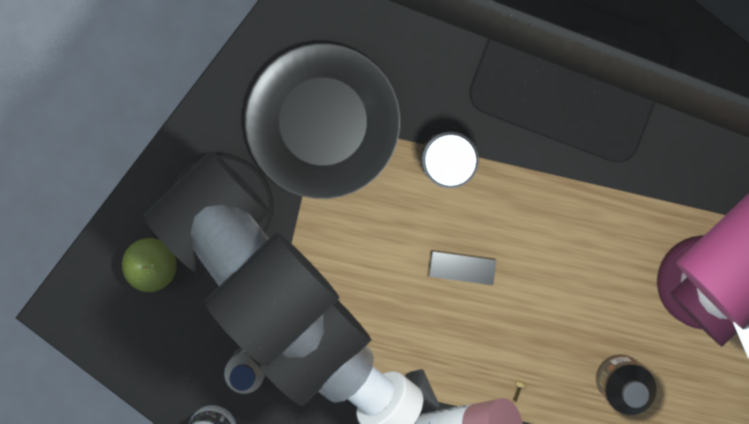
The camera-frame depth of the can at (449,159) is 6.5 feet.
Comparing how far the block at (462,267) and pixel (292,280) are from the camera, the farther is the block at (462,267).
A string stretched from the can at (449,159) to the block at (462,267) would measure 0.5 feet.
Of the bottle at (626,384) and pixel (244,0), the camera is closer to the bottle at (626,384).
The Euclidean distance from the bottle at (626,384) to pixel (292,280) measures 1.6 feet.
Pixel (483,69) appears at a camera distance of 6.8 feet.
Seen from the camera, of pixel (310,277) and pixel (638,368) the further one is pixel (638,368).
